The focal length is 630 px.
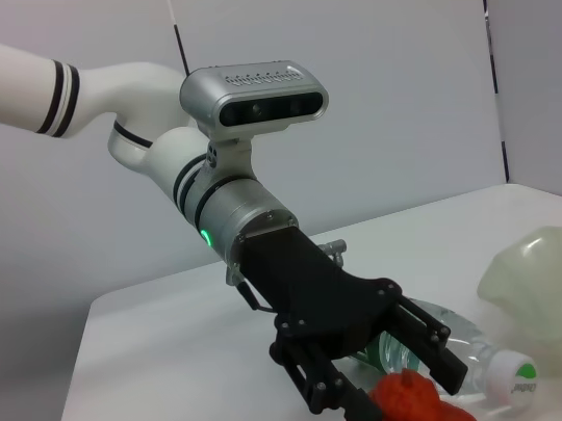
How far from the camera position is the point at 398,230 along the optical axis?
813 millimetres

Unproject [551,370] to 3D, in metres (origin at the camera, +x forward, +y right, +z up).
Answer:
(0.441, 0.188, -0.112)

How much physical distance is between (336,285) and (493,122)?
1.984 feet

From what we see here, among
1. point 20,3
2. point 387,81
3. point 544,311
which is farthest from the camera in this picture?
point 387,81

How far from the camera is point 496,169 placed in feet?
2.970

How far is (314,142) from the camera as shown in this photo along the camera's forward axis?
855mm

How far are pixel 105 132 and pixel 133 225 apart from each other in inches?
4.95

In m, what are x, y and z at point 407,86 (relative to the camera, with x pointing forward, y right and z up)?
(0.854, 0.171, 0.168)

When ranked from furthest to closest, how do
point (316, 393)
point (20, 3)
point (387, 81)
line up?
point (387, 81), point (20, 3), point (316, 393)

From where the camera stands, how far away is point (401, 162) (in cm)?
88.1

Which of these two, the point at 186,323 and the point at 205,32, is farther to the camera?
the point at 205,32

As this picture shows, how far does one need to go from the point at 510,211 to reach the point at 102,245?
0.524m

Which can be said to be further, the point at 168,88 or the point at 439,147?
the point at 439,147

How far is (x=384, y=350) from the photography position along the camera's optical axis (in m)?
0.448

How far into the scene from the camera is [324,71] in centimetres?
83.2

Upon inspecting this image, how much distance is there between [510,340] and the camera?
1.615 ft

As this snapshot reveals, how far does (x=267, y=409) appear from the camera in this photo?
473 mm

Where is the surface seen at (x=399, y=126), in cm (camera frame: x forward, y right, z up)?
(86.7, 16.3, 11.6)

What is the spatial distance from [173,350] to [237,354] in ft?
0.250

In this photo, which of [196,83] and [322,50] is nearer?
[196,83]

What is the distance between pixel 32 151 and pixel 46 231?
0.103 metres

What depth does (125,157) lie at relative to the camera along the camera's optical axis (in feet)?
1.715

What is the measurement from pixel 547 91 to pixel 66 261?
2.102 feet
